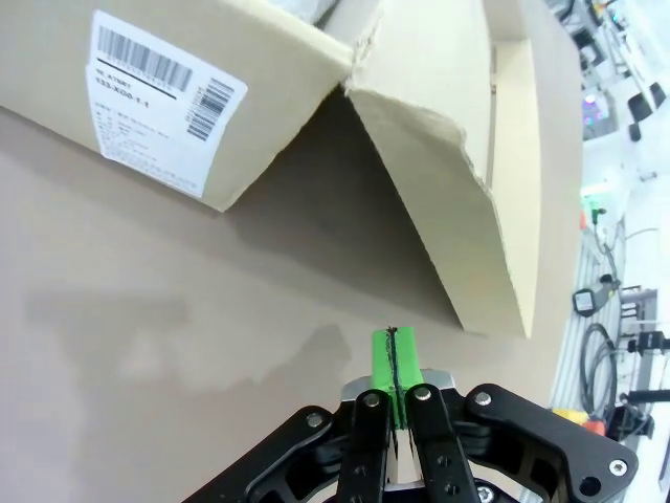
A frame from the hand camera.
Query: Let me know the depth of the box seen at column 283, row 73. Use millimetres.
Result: 83 mm
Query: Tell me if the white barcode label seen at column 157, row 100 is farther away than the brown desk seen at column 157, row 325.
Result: no
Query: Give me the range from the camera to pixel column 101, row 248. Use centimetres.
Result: 14.7 cm
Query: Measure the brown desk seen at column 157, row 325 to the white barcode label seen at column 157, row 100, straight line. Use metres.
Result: 0.100 m
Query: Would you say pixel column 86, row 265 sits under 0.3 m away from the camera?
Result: yes
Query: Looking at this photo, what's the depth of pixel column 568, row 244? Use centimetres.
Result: 37.0 cm
